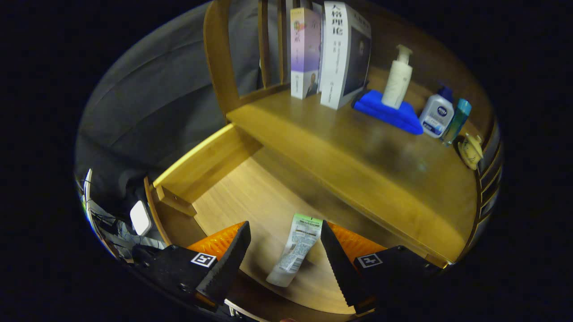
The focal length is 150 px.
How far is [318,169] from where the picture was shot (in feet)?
0.489

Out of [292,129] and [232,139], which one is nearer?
[292,129]

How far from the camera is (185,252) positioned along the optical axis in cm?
5.9

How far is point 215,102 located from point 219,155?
58.5 cm

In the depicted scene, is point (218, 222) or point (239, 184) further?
point (239, 184)

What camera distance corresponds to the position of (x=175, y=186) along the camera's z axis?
18.1cm

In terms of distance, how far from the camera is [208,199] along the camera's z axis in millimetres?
231

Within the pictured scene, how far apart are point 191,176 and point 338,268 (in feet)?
0.794

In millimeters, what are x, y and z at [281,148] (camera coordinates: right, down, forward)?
(-9, -24, 169)

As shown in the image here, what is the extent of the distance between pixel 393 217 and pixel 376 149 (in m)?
0.100

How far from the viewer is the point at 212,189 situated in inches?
9.61

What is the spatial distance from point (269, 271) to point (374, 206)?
0.589ft

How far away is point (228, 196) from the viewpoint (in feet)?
0.777

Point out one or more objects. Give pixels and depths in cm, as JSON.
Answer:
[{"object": "small square black-and-white fiducial marker", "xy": [203, 259], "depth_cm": 5.8}]

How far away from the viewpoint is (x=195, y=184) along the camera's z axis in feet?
0.706

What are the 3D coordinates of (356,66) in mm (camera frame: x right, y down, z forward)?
(115, -199, 174)

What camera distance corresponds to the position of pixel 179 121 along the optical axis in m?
0.545

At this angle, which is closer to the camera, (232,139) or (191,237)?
(191,237)
